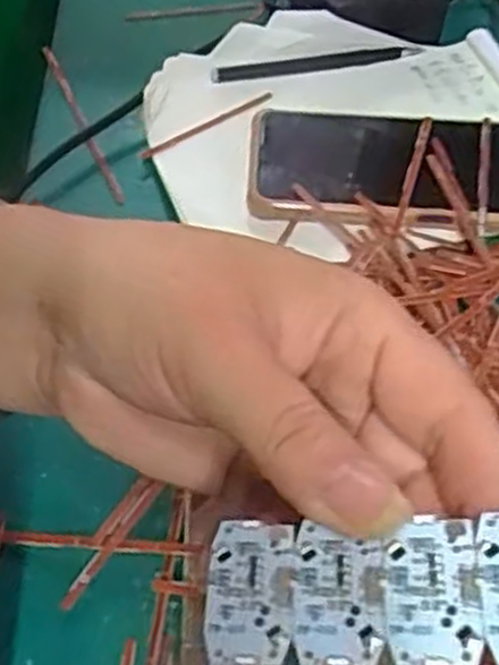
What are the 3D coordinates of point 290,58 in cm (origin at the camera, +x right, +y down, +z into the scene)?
(2.4, -16.2, 51.7)

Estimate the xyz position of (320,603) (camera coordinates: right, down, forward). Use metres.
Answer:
(0.014, 0.053, 0.181)

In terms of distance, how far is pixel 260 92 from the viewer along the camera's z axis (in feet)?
1.658

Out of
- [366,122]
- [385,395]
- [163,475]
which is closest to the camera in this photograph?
[385,395]

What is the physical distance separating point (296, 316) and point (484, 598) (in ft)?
0.251

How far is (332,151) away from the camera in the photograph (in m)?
0.463

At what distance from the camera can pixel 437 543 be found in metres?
0.183

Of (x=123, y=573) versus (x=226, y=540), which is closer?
(x=226, y=540)

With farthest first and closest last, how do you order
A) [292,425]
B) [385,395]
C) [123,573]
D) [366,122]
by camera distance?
[366,122]
[123,573]
[385,395]
[292,425]

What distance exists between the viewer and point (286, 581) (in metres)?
0.185

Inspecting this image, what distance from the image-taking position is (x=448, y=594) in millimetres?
176

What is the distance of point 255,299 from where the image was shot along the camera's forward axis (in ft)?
0.697

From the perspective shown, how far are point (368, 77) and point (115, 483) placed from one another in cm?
30.0

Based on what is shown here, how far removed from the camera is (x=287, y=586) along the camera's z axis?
184mm

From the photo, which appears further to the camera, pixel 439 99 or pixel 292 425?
pixel 439 99

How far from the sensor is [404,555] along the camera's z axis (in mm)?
182

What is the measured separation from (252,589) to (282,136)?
0.333 meters

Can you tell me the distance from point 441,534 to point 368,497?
1.6cm

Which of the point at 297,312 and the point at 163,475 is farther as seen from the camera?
the point at 163,475

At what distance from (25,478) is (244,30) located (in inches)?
11.78

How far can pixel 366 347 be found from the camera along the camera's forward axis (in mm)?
213

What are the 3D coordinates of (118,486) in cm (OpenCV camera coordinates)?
(-5.2, 6.0, 35.0)

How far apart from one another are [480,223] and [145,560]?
22.9cm
